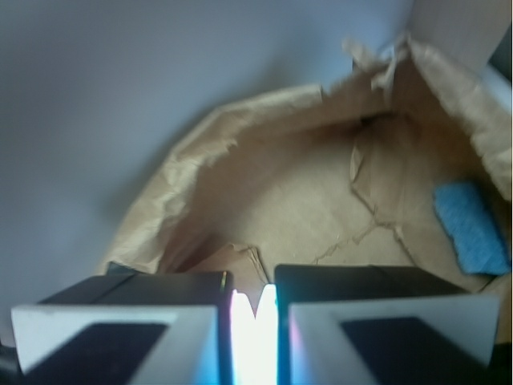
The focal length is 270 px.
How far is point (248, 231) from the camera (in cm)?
23.4
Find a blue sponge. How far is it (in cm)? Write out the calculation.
Location: (471, 227)
Opposite edges: (450, 183), (491, 274)
Apparent size = sqrt((491 - 450)**2 + (274 - 183)**2) = 100 px
True size ~ 7.3 cm
Distance from the camera = focal length * true size / apparent size = 270 * 7.3 / 100 = 19.7 cm
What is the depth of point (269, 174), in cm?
23.3
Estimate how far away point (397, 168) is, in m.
0.214
